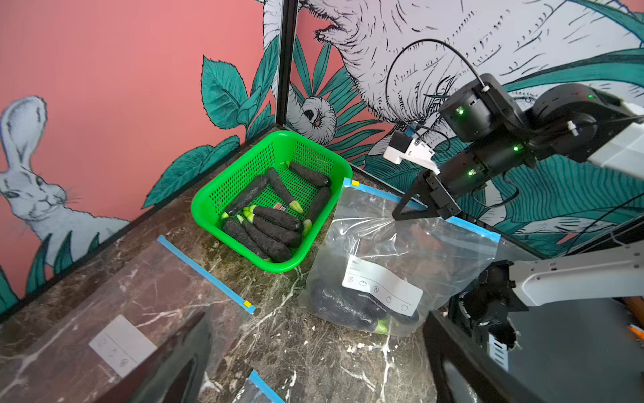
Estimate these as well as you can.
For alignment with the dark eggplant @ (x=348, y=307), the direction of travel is right.
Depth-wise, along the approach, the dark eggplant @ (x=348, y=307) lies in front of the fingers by 24.5 centimetres.
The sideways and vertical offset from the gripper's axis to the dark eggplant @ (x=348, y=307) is 6.4 centimetres to the right and 30.1 centimetres down.
